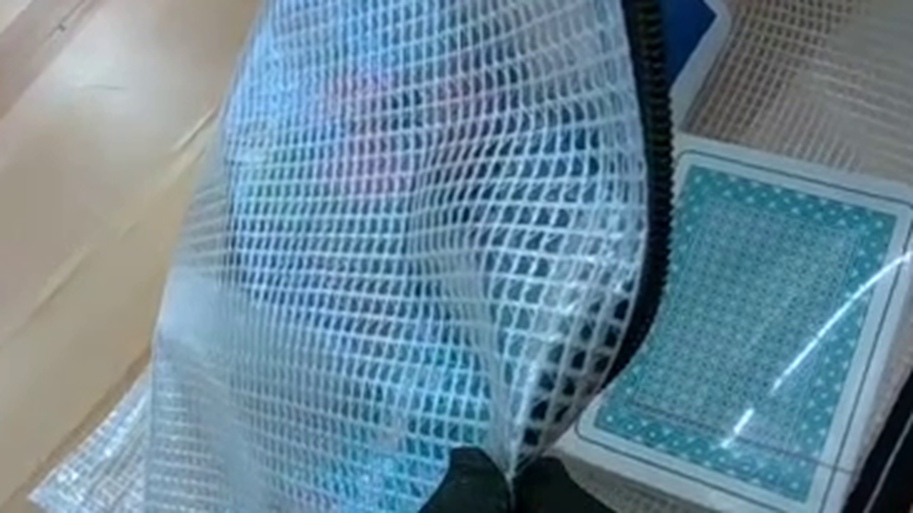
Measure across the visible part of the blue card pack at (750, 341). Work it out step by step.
Physical span ≈ 9.5 cm
Endpoints: (693, 499), (815, 167)
Apparent span = √((815 - 693)² + (499 - 167)²) = 354 px
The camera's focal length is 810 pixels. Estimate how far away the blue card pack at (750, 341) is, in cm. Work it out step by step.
Distance from the camera = focal length × physical span / apparent span = 810 × 9.5 / 354 = 21.7 cm
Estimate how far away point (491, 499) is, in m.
0.09
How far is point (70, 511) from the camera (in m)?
0.24
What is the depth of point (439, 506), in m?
0.09
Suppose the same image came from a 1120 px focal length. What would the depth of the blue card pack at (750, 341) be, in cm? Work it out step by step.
Distance from the camera = focal length × physical span / apparent span = 1120 × 9.5 / 354 = 30.1 cm
